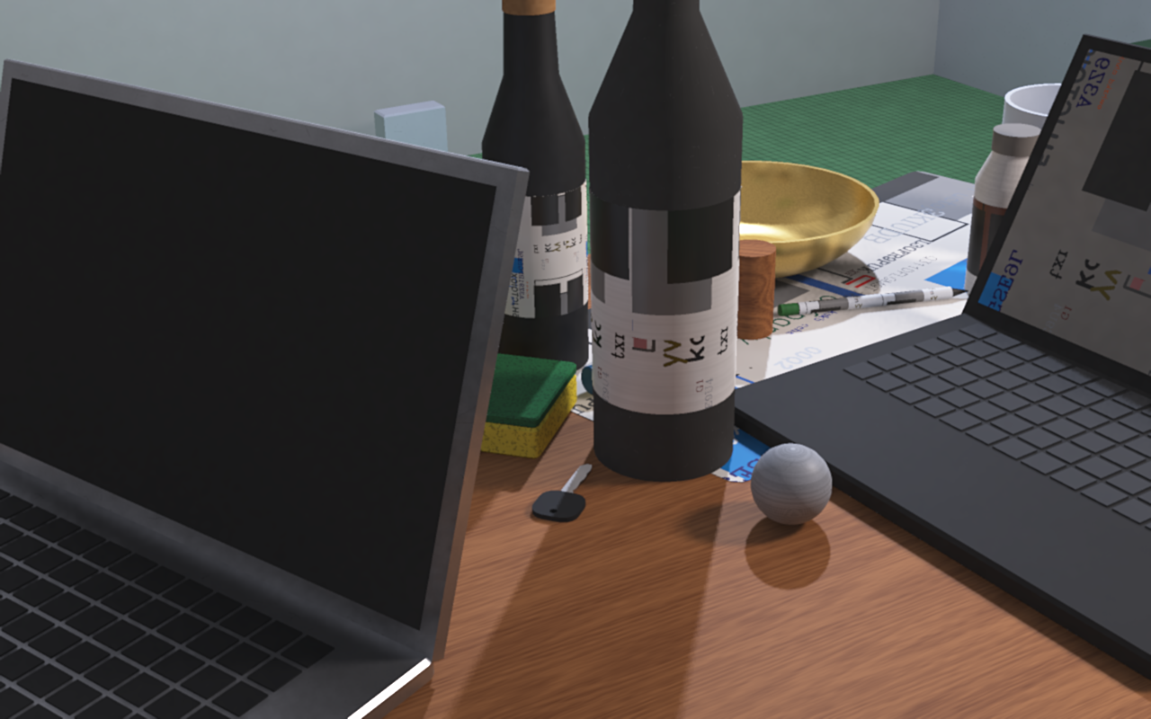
- If I'm looking through this camera, how far away is the key at (563, 500)?
- 74.9 cm
- At what distance from the camera does the surface at (1077, 86) appear?
- 89.3 cm
- farther from camera: the ball at (790, 483) or the bottle at (554, 190)?
- The bottle
- Kindly provide the distance between the pen at (868, 301) and the key at (563, 500).
- 31.1 cm
- Work out whether the surface at (138, 48) or the pen at (868, 301) is the more distant one.
- The surface at (138, 48)
